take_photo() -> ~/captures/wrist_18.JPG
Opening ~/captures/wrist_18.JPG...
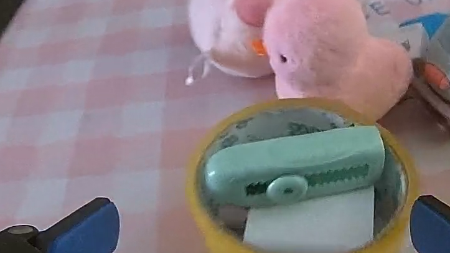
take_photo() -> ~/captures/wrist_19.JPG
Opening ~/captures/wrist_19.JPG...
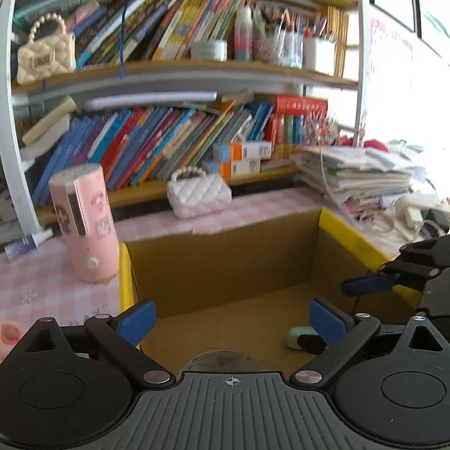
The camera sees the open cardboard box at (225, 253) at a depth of 0.281m.
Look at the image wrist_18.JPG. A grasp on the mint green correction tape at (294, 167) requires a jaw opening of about 0.026m.
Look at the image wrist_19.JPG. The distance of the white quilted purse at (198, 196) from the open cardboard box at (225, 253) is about 0.264m.
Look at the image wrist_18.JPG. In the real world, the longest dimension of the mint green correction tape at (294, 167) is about 0.073m.
